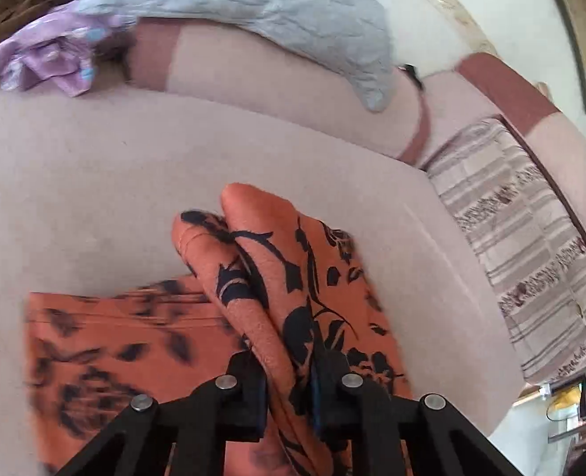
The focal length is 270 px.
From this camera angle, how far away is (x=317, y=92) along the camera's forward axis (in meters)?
0.508

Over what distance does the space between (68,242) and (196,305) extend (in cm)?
13.2

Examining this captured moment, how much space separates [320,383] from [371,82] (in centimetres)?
59.5

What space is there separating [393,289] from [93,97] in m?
0.525

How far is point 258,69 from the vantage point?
43.9 cm

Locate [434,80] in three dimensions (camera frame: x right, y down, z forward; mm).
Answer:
(465, -523, 704)

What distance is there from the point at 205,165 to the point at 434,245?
0.448 m

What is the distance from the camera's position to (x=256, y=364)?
83 mm

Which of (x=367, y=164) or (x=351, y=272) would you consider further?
(x=367, y=164)

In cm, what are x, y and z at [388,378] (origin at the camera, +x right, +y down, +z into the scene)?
(10.2, 14.4, 24.7)

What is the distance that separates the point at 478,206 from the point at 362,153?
370 millimetres

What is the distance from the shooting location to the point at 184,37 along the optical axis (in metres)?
0.352

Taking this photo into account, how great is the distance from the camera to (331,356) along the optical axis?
87 mm

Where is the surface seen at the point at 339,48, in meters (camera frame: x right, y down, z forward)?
(0.088, -0.355, 0.417)

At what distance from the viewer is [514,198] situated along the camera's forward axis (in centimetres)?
54.3

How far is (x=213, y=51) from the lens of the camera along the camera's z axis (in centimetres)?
38.7

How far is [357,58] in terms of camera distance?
1.458 feet

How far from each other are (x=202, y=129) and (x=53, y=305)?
0.312 meters

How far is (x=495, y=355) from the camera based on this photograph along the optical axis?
420 mm

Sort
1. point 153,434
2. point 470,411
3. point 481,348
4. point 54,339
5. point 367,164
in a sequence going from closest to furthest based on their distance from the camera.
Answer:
point 153,434 → point 54,339 → point 470,411 → point 481,348 → point 367,164

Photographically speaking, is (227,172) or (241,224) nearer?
(241,224)

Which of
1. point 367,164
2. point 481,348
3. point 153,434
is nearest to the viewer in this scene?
point 153,434

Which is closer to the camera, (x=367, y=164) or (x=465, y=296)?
(x=465, y=296)
